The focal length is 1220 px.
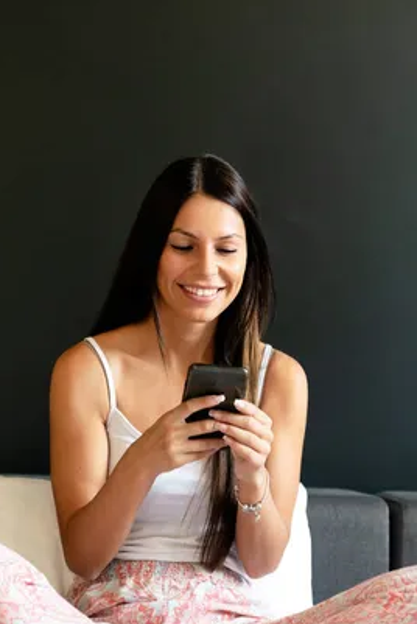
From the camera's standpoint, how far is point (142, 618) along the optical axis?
6.81 ft

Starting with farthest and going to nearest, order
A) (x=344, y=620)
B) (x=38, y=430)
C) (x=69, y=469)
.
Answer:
1. (x=38, y=430)
2. (x=69, y=469)
3. (x=344, y=620)

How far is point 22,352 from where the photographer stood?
10.0 feet

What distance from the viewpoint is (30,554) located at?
2.47 meters

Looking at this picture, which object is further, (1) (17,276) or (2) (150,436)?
(1) (17,276)

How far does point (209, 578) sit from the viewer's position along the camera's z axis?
2.17 m

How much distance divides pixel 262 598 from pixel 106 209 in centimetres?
121

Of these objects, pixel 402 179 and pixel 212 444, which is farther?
pixel 402 179

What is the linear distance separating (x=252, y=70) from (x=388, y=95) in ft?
1.18

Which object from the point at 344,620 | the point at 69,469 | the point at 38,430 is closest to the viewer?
the point at 344,620

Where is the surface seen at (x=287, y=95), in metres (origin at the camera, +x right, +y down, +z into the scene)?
(0.20, -0.56, 3.15)

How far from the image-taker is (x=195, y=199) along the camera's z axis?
2302 mm

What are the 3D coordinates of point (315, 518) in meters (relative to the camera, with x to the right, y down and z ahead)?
(0.24, 0.46, 2.71)

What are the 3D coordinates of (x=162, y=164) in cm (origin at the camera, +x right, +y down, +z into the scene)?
(-12, -38, 310)

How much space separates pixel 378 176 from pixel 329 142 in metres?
0.16

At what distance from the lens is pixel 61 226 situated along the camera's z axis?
3.08m

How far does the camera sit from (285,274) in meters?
3.11

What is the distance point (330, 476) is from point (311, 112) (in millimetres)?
937

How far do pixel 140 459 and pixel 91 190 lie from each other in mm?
1194

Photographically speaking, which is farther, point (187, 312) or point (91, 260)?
point (91, 260)

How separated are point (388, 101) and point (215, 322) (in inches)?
40.4

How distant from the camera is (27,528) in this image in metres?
2.51

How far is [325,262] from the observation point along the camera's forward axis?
3.13 meters
